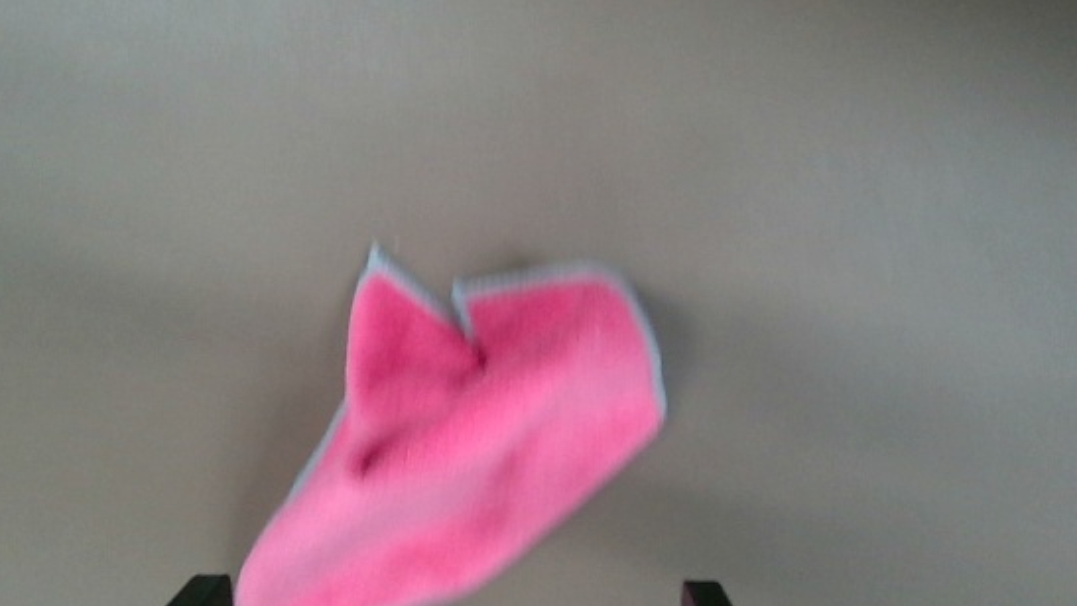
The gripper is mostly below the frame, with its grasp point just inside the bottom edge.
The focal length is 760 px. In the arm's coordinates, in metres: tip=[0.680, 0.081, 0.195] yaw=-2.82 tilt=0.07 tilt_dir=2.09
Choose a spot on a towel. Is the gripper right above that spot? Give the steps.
Towel: at (495, 408)
Going straight down, the gripper lands at: (478, 407)
Gap right in the picture ~ 0.007 m
Gap up in the picture ~ -0.001 m
Picture right, in the arm's axes = (cos(yaw), sin(yaw)) = (cos(-2.82), sin(-2.82)) = (-0.949, -0.316)
Picture up, in the arm's axes = (-sin(yaw), cos(yaw)) = (0.316, -0.949)
Move = gap right * picture right + gap up * picture up = 0.007 * (-0.949, -0.316) + (-0.001) * (0.316, -0.949) = (-0.007, -0.001) m
Goal = tip + move = (0.680, 0.081) + (-0.007, -0.001) = (0.673, 0.080) m
Length of the move = sqrt((-0.007)**2 + (-0.001)**2) = 0.007 m
Lined up (within 0.02 m)? 0.007 < 0.02, so yes
